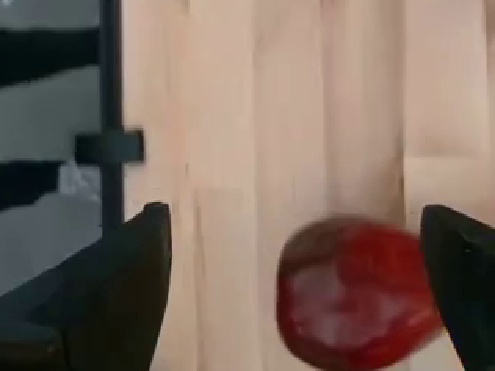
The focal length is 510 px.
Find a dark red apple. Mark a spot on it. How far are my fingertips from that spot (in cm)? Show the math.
Where the fingertips would meet: pixel (304, 223), depth ~ 10.9 cm
Dark red apple: pixel (359, 320), depth ~ 23.5 cm
Ahead = object depth - fingertip depth = 23.5 - 10.9 = 12.6 cm
Right of the fingertips ~ 3.8 cm
Down from the fingertips ~ 6.7 cm
Straight-line distance = sqrt(ahead**2 + right**2 + down**2) = sqrt(12.6**2 + 3.8**2 + 6.7**2) = 14.8 cm
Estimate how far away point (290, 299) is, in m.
0.249
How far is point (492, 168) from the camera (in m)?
0.275
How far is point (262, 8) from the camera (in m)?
0.330
